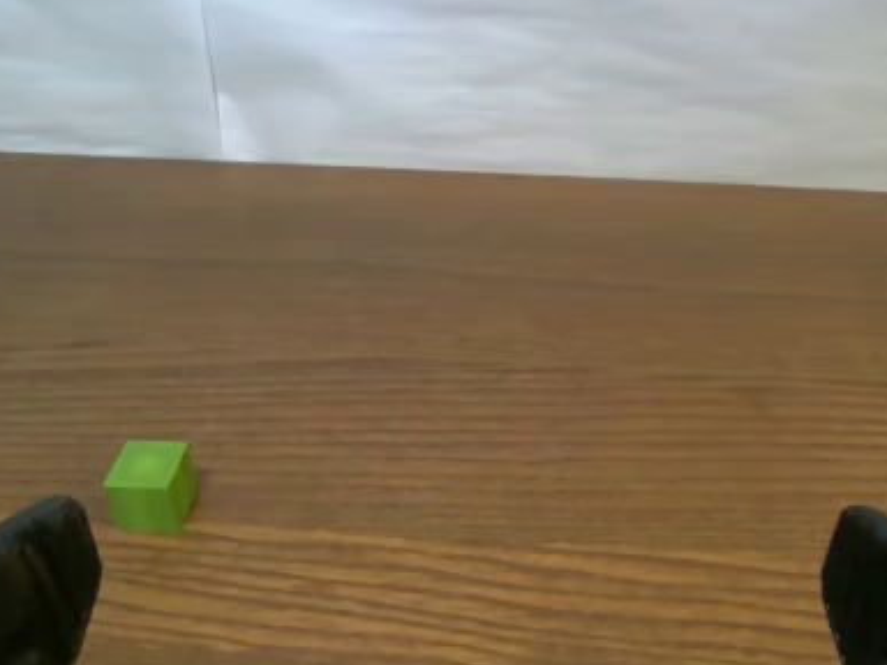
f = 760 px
Which direction and how far sideways to align the fingertips with the small green plastic cube in centimetres? Digits only. Use signs: + is right.
-12.4

how far away is the small green plastic cube from the camera in this shot
Report lengths in centimetres. Digits only.
30.0

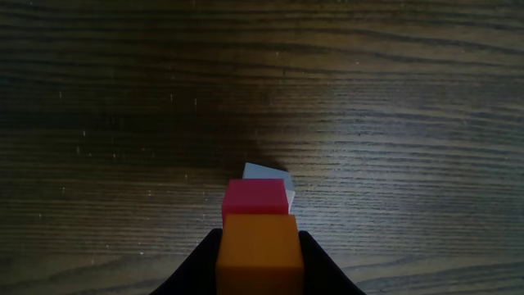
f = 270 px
how far away is the red cube at [255, 196] from the camera in this shot
Report lengths in centimetres. Digits only.
10.7

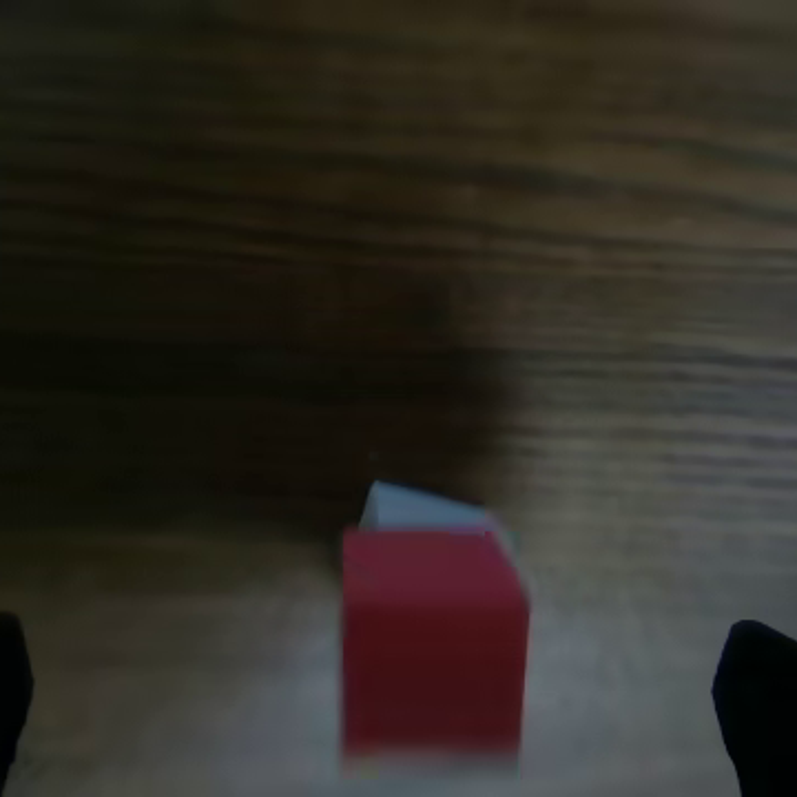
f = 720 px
how far away is the red cube from the camera in this shot
Report lengths in centimetres. Digits only.
9.7

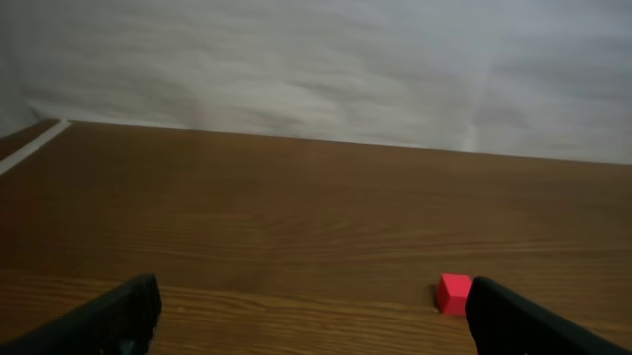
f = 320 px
how far away is the red cube from the camera in this shot
Report lengths in centimetres. Digits only.
30.5

